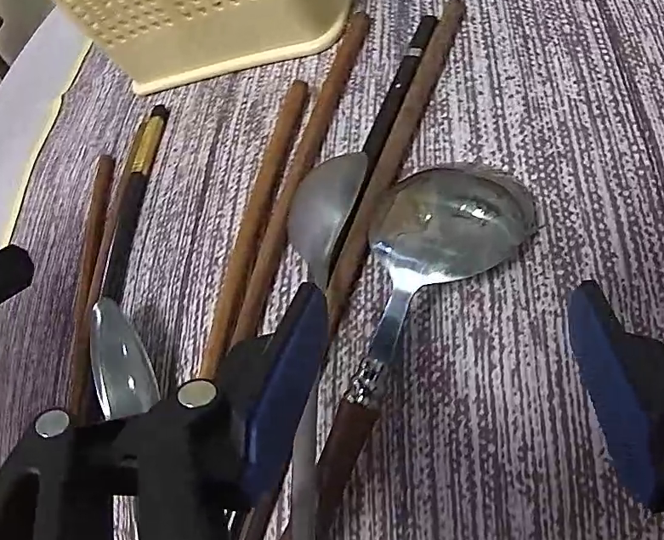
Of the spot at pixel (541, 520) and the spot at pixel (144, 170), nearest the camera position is the spot at pixel (541, 520).
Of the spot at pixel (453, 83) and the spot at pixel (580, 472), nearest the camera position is the spot at pixel (580, 472).
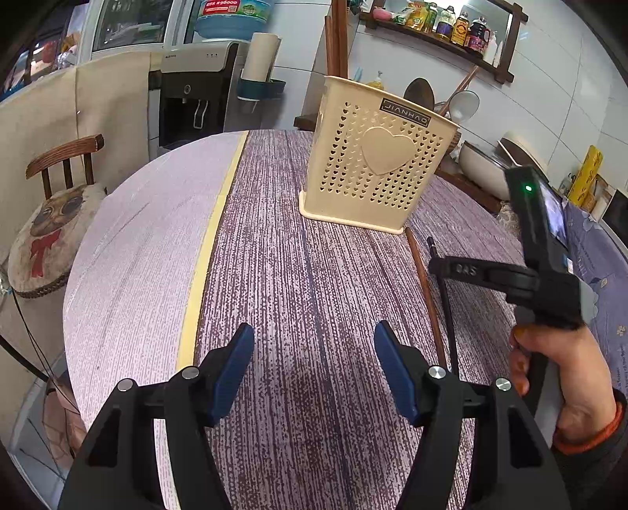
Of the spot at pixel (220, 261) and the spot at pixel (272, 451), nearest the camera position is the spot at pixel (272, 451).
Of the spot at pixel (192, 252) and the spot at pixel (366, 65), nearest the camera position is the spot at pixel (192, 252).
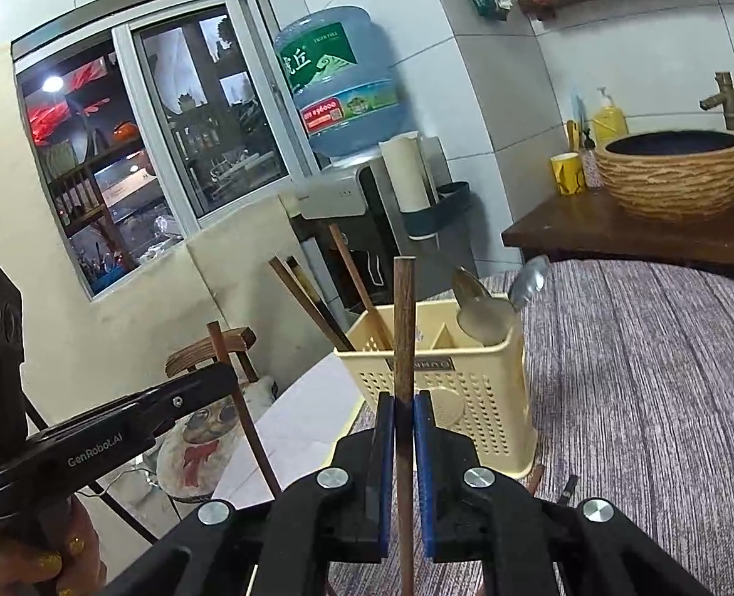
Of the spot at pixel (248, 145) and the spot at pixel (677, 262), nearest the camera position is the spot at pixel (677, 262).
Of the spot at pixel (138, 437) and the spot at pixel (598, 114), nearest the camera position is the spot at pixel (138, 437).
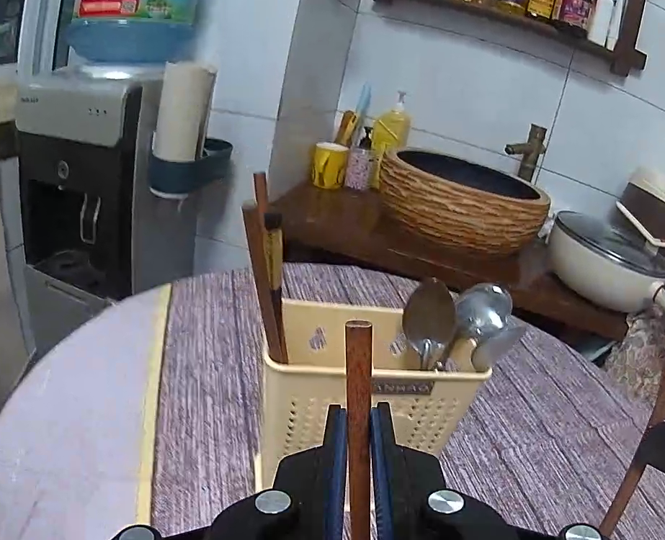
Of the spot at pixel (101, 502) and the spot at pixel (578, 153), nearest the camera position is the spot at pixel (101, 502).
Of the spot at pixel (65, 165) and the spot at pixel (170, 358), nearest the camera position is the spot at pixel (170, 358).
